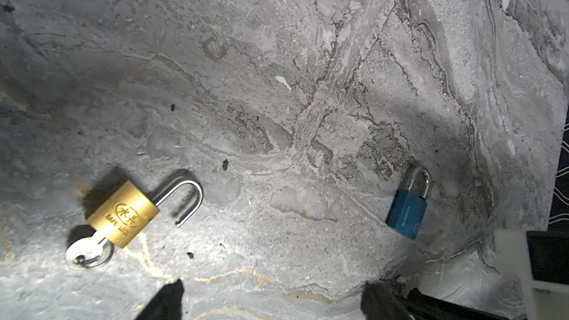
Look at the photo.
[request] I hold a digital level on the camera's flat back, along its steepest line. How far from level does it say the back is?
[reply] 36 deg.
